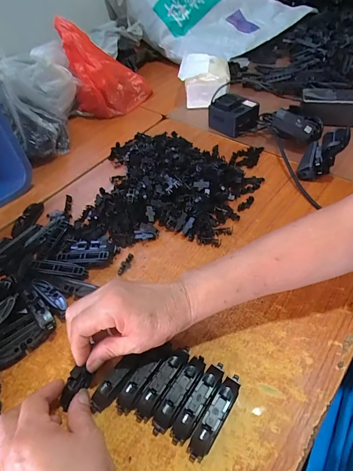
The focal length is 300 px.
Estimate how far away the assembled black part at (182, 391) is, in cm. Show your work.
Edge pixels: (201, 357), (154, 433)
Actual size ≈ 9.1 cm
Apparent size = √((201 − 154)² + (433 − 357)²) = 89 px
Depth = focal length × actual size ÷ apparent size = 300 × 9.1 ÷ 89 = 30.7 cm
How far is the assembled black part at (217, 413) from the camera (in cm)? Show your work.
Edge pixels: (236, 375), (192, 459)
Actual size ≈ 9.1 cm
Apparent size = √((236 − 192)² + (459 − 375)²) = 95 px
Depth = focal length × actual size ÷ apparent size = 300 × 9.1 ÷ 95 = 28.7 cm
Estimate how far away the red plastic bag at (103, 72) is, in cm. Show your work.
Edge pixels: (53, 20), (150, 96)
Actual size ≈ 27.3 cm
Apparent size = √((150 − 53)² + (96 − 20)²) = 123 px
Depth = focal length × actual size ÷ apparent size = 300 × 27.3 ÷ 123 = 66.6 cm
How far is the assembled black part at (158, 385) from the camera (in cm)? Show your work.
Edge pixels: (183, 349), (137, 418)
Actual size ≈ 8.6 cm
Apparent size = √((183 − 137)² + (418 − 349)²) = 83 px
Depth = focal length × actual size ÷ apparent size = 300 × 8.6 ÷ 83 = 31.1 cm
